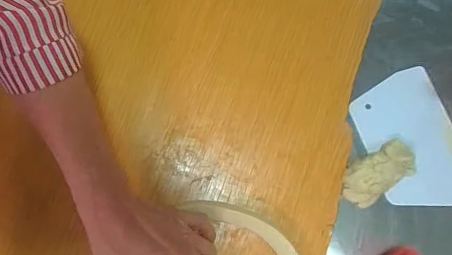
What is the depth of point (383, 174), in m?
0.379
